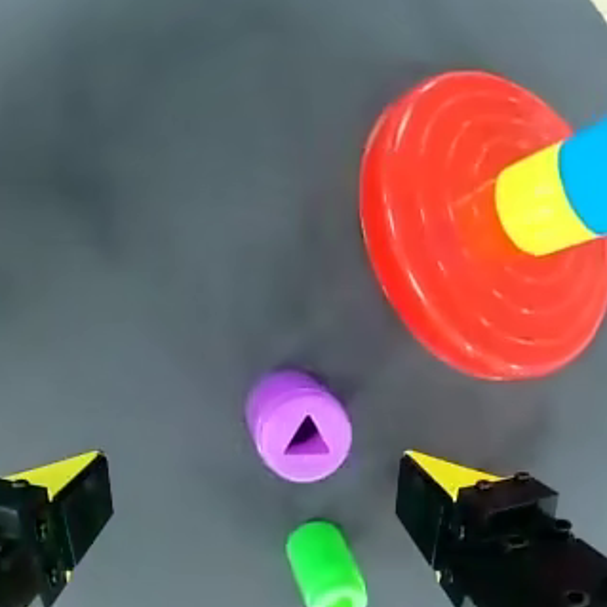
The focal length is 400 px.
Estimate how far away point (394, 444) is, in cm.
17.9
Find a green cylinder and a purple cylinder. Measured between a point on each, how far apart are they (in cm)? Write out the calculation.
Green cylinder: at (326, 573), depth ≈ 13.6 cm
Purple cylinder: at (297, 421), depth ≈ 12.4 cm
Offset in the image plane ≈ 7.0 cm
Depth offset = 13.6 - 12.4 = 1.2 cm
Straight-line distance = √(offset in the image plane² + depth offset²) = √(7.0² + 1.2²) = 7.1 cm
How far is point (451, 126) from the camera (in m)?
0.164
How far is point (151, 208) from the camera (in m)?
0.174
